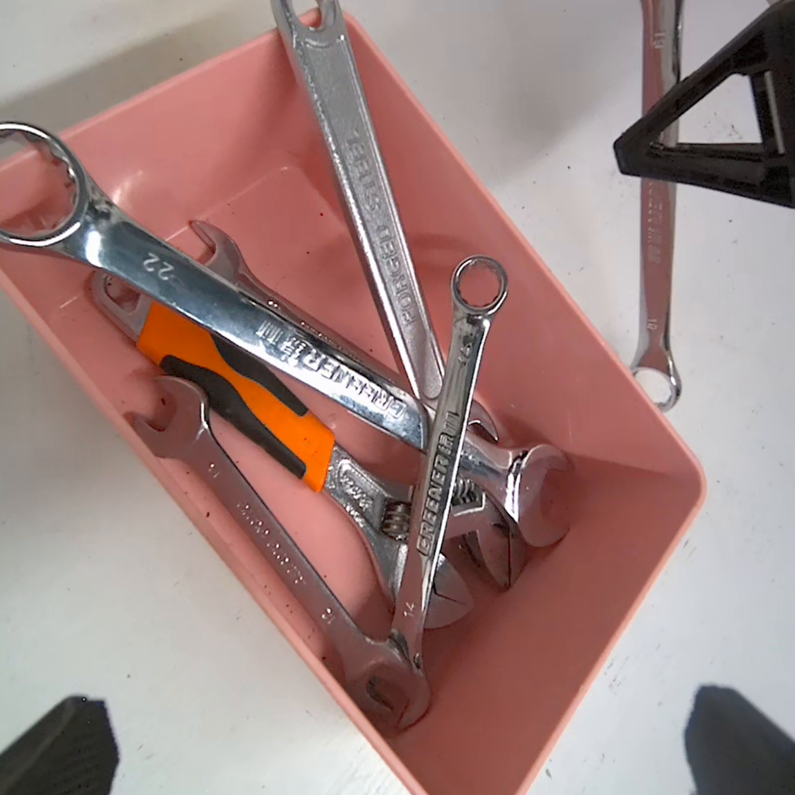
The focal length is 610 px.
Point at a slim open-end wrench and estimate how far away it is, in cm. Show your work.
Pixel: (388, 686)
Opposite edges: (171, 414), (418, 717)
Apparent size = sqrt((418 - 171)**2 + (717 - 414)**2) = 391 px
Actual size ~ 15.0 cm
Depth = focal length * actual size / apparent size = 610 * 15.0 / 391 = 23.4 cm
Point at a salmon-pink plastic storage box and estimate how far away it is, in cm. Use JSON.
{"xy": [212, 150], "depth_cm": 25.0}
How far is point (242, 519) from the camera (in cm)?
24.4
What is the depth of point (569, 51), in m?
0.404
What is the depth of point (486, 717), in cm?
21.9
